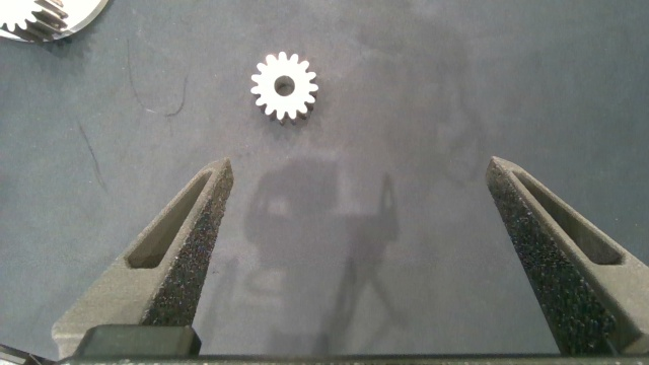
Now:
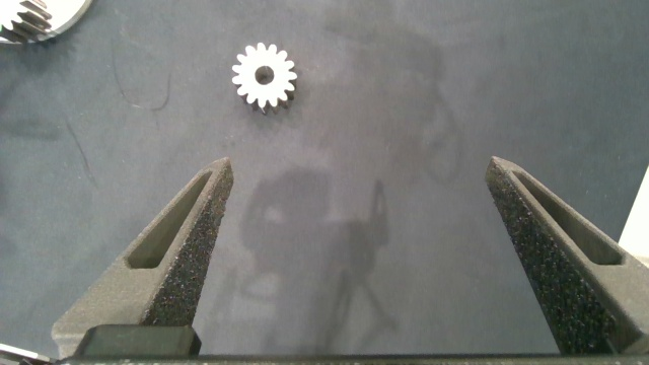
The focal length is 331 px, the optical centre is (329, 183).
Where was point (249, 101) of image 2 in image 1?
[267, 112]
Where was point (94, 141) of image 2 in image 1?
[106, 145]
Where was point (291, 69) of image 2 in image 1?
[312, 80]
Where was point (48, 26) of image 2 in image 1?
[63, 26]
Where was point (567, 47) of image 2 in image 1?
[605, 65]
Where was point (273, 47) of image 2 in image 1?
[295, 56]
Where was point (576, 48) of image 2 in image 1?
[615, 66]
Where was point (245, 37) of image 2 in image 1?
[266, 42]
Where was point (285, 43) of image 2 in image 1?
[307, 50]
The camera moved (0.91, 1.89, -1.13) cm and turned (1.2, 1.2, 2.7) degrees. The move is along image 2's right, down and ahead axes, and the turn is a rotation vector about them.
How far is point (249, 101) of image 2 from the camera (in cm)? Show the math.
Match in image 1: (267, 112)
Lens distortion: small
Without the rotation = (267, 112) rotated by (-1.2, -1.2, -2.7) degrees = (257, 122)
Parallax in y = 122 - 101 = 21 px
Pixels from centre = 122 - 183 = -61 px
Depth = (focal length × move down - pixels from centre × move ahead) / parallax = (331 × 1.89 - (-61) × (-1.13)) / 21 = (625.59 - 68.93) / 21 = 556.66 / 21 = 26.5 cm
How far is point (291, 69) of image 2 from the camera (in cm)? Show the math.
Match in image 1: (312, 80)
Lens distortion: small
Without the rotation = (312, 80) rotated by (-1.2, -1.2, -2.7) degrees = (301, 88)
Parallax in y = 88 - 69 = 19 px
Pixels from centre = 88 - 183 = -95 px
Depth = (focal length × move down - pixels from centre × move ahead) / parallax = (331 × 1.89 - (-95) × (-1.13)) / 19 = (625.59 - 107.35) / 19 = 518.24 / 19 = 27.3 cm
